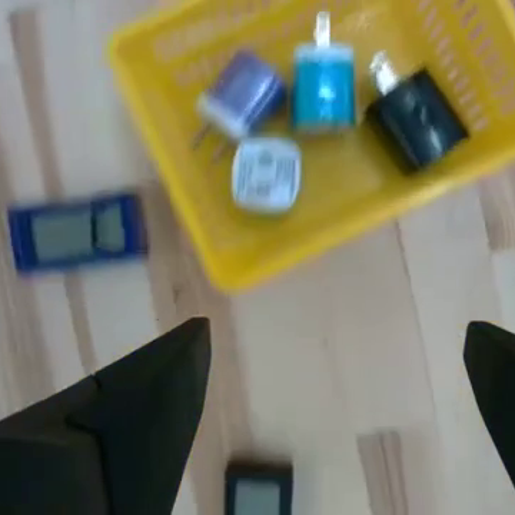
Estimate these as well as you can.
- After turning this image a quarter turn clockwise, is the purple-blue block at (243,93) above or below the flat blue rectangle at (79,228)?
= below
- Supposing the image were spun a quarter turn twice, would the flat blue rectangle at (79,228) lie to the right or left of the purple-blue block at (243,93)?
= right
